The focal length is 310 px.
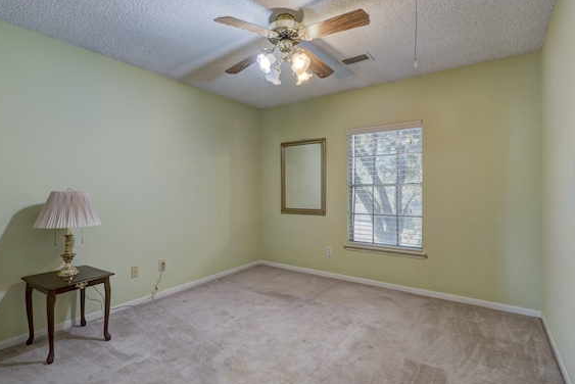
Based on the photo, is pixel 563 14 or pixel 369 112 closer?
pixel 563 14

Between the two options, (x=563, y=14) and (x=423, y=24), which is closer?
(x=563, y=14)

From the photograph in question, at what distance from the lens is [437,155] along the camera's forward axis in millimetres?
3536

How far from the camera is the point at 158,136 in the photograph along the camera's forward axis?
3526mm

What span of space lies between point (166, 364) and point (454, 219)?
310cm

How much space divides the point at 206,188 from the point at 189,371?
2397 mm

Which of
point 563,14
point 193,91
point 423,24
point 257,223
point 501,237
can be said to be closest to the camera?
point 563,14

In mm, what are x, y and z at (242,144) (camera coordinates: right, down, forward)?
(-685, -721, 4713)

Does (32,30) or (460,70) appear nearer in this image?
(32,30)

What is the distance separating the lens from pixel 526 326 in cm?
281

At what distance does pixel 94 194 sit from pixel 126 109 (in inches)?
36.8

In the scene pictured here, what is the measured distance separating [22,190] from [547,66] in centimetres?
445

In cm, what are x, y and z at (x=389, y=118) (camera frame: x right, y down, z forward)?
(125, -89, 384)

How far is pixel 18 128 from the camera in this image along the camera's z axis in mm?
2468

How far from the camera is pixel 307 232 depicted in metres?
4.56

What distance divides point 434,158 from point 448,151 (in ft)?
0.52

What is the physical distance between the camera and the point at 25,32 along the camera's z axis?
2502mm

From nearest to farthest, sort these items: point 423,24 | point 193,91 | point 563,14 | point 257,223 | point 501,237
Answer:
point 563,14 → point 423,24 → point 501,237 → point 193,91 → point 257,223

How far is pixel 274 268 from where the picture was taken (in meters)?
4.82

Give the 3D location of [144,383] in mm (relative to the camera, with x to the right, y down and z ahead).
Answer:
(-919, 1230, 1988)

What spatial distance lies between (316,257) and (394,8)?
318 cm

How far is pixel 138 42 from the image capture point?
9.06 feet

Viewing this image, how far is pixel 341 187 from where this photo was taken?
424cm
